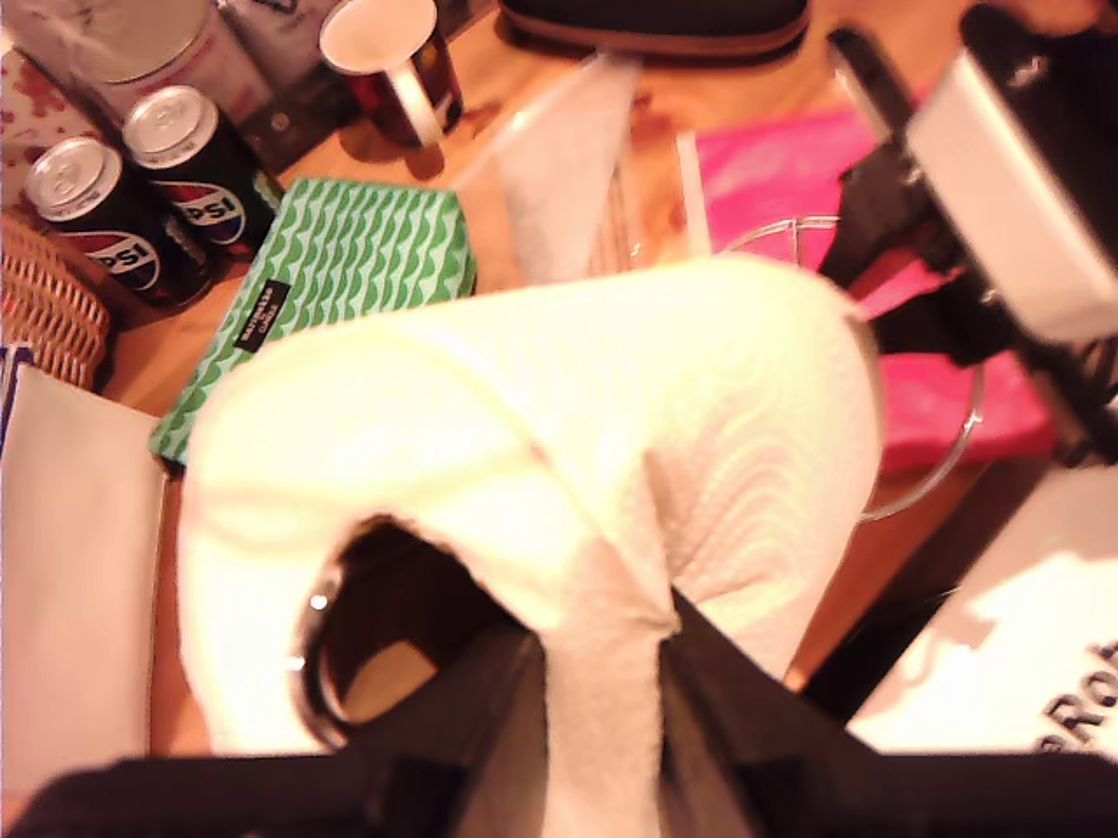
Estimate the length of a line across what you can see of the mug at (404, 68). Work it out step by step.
Real size: about 6.9 cm
Edges: (350, 84), (448, 56)
Apparent size = sqrt((448 - 350)^2 + (84 - 56)^2) = 102 px
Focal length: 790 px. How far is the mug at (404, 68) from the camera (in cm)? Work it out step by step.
Distance from the camera = focal length * real size / apparent size = 790 * 6.9 / 102 = 53.4 cm
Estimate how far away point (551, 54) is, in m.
0.605
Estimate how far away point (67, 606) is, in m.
0.428
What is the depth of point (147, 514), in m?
0.488
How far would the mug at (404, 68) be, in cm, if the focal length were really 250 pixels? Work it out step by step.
Distance from the camera = focal length * real size / apparent size = 250 * 6.9 / 102 = 16.9 cm
